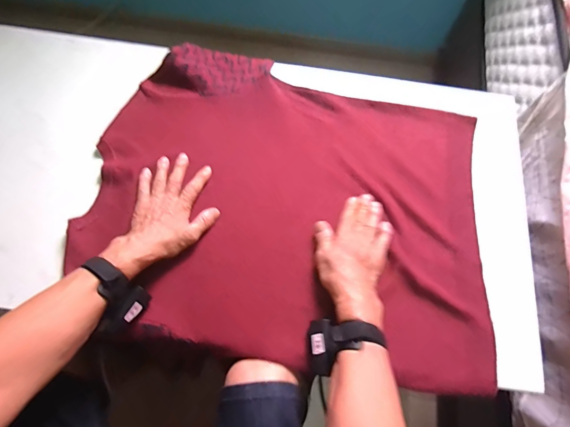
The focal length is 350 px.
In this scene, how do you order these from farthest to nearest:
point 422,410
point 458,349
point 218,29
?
point 218,29, point 422,410, point 458,349

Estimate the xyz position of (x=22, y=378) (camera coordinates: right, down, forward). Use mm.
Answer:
(-244, 154, 304)

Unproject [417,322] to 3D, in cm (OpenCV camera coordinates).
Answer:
(18.7, 15.5, 49.2)

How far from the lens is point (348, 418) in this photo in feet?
1.102

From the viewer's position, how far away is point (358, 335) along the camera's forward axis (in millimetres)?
404

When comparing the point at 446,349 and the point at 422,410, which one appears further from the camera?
the point at 422,410

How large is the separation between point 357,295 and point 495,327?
219 mm

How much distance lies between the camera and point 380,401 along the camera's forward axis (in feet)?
1.146

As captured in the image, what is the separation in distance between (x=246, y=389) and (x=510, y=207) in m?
0.490

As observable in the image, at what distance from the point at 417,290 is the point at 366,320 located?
0.392ft

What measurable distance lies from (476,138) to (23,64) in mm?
779

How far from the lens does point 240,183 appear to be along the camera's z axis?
1.820 feet

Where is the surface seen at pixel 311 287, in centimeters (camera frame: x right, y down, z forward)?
(3.6, 10.7, 49.1)

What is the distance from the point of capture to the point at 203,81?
0.602 metres

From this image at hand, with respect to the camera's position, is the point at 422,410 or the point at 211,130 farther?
the point at 422,410

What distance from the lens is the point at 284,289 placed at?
1.632 feet

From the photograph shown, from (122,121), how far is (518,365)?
0.699m

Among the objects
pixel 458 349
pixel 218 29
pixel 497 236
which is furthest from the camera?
pixel 218 29

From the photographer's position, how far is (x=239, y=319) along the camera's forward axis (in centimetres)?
48.1

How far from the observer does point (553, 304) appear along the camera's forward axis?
52.9cm

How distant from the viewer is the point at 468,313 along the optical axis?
490 mm

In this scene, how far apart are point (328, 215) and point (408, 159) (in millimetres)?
165

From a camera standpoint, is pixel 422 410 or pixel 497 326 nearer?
pixel 497 326
